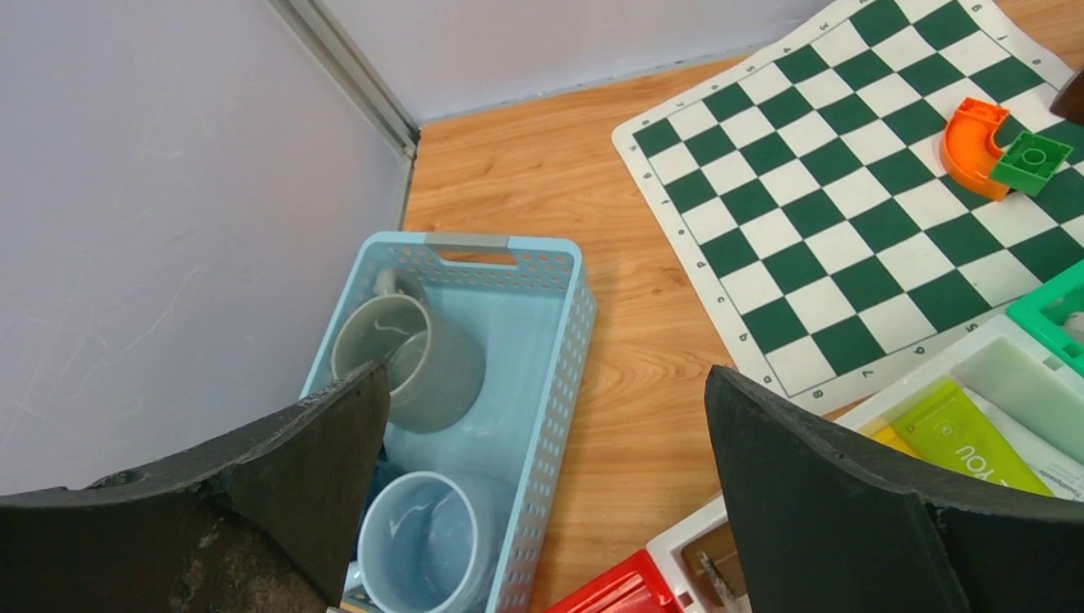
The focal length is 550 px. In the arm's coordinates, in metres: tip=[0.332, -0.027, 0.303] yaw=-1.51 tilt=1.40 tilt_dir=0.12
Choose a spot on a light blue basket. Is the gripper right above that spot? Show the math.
Light blue basket: at (520, 303)
Where the gripper would land: (684, 521)
Error right in the picture: about -0.124 m
Error up in the picture: about 0.190 m
Picture right, in the arm's axes = (cos(yaw), sin(yaw)) = (cos(-1.51), sin(-1.51)) = (0.061, -0.998)
Picture up, in the arm's axes = (-sin(yaw), cos(yaw)) = (0.998, 0.061)
Move = error right * picture right + error up * picture up = -0.124 * (0.061, -0.998) + 0.190 * (0.998, 0.061) = (0.182, 0.135) m
New position = tip + move = (0.332, -0.027) + (0.182, 0.135) = (0.514, 0.108) m
Distance to move = sqrt(0.182^2 + 0.135^2) = 0.227 m
Lined up (within 0.02 m)? 0.227 >= 0.02, so no
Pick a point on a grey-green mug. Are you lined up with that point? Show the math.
Grey-green mug: at (396, 332)
Where the gripper would land: (684, 521)
Error right in the picture: about -0.215 m
Error up in the picture: about 0.151 m
Picture right, in the arm's axes = (cos(yaw), sin(yaw)) = (cos(-1.51), sin(-1.51)) = (0.061, -0.998)
Picture up, in the arm's axes = (-sin(yaw), cos(yaw)) = (0.998, 0.061)
Move = error right * picture right + error up * picture up = -0.215 * (0.061, -0.998) + 0.151 * (0.998, 0.061) = (0.138, 0.224) m
New position = tip + move = (0.332, -0.027) + (0.138, 0.224) = (0.470, 0.197) m
Distance to move = sqrt(0.138^2 + 0.224^2) = 0.263 m
Lined up (within 0.02 m)? 0.263 >= 0.02, so no
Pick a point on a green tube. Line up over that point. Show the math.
Green tube: at (942, 427)
Where the gripper would land: (684, 521)
Error right in the picture: about 0.166 m
Error up in the picture: about 0.044 m
Picture right, in the arm's axes = (cos(yaw), sin(yaw)) = (cos(-1.51), sin(-1.51)) = (0.061, -0.998)
Picture up, in the arm's axes = (-sin(yaw), cos(yaw)) = (0.998, 0.061)
Move = error right * picture right + error up * picture up = 0.166 * (0.061, -0.998) + 0.044 * (0.998, 0.061) = (0.054, -0.163) m
New position = tip + move = (0.332, -0.027) + (0.054, -0.163) = (0.386, -0.190) m
Distance to move = sqrt(0.054^2 + (-0.163)^2) = 0.172 m
Lined up already (within 0.02 m)? 0.172 >= 0.02, so no
